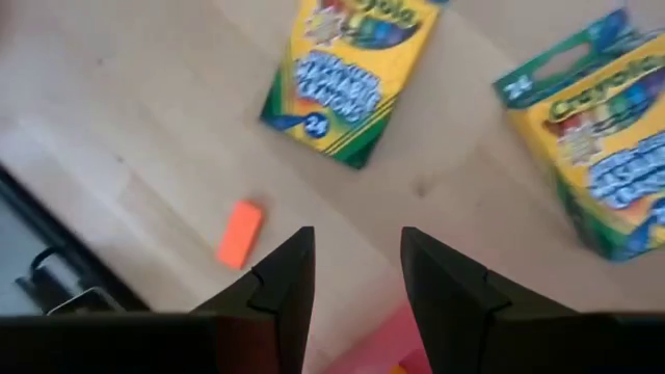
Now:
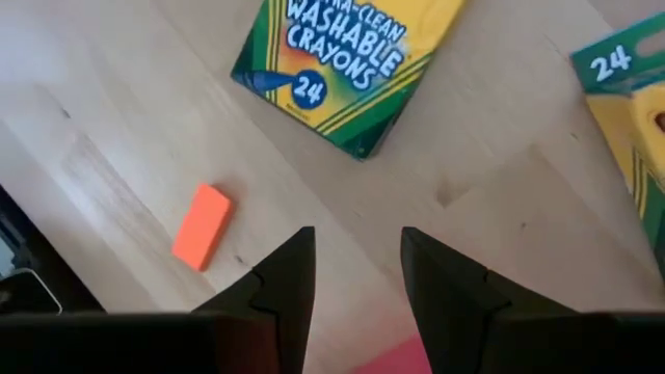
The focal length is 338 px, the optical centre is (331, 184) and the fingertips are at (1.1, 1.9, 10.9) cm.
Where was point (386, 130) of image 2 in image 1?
[373, 147]
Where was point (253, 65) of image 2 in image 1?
[274, 112]
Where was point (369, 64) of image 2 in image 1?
[357, 104]
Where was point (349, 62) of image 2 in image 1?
[344, 104]
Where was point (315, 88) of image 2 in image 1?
[321, 124]
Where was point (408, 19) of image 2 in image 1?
[381, 72]
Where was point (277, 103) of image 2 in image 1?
[294, 137]
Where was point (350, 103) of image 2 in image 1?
[346, 132]
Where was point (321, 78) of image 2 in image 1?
[325, 116]
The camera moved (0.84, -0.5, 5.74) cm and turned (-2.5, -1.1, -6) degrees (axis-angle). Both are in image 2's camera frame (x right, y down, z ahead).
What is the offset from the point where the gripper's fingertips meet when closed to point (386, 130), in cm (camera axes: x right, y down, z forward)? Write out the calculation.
In image 1: (373, 147)
Lens distortion: small
With the camera's turn undone = (373, 147) rotated by (2.5, 1.1, 6) degrees = (384, 137)
Parallax in y = 137 - 130 = 7 px, too small to triangulate
Estimated depth ≈ 13.6 cm
Right of the camera = (x - centre x) * depth / focal length = (386 - 331) * 13.6 / 338 = 2.2 cm
Down from the camera = (y - centre y) * depth / focal length = (130 - 184) * 13.6 / 338 = -2.2 cm
Offset = (right, down, depth) - fingertips = (2.2, -2.2, 13.6) - (1.1, 1.9, 10.9) = (1.1, -4.1, 2.7) cm
Between the fingers? no
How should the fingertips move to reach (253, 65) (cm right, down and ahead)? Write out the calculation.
In image 1: (274, 112)
Lens distortion: small
With the camera's turn undone = (274, 112) rotated by (2.5, 1.1, 6) degrees = (289, 91)
Parallax in x = 289 - 253 = 36 px
Pixels from centre = 289 - 331 = -42 px
Depth = (focal length * move right - pixels from centre * move ahead) / parallax = (338 * 0.84 - (-42) * 5.74) / 36 = (283.92 - (-241.08)) / 36 = 525 / 36 = 14.6 cm
Right of the camera = (x - centre x) * depth / focal length = (253 - 331) * 14.6 / 338 = -3.4 cm
Down from the camera = (y - centre y) * depth / focal length = (65 - 184) * 14.6 / 338 = -5.1 cm
Offset = (right, down, depth) - fingertips = (-3.4, -5.1, 14.6) - (1.1, 1.9, 10.9) = (-4.5, -7.0, 3.7) cm
Between the fingers? no
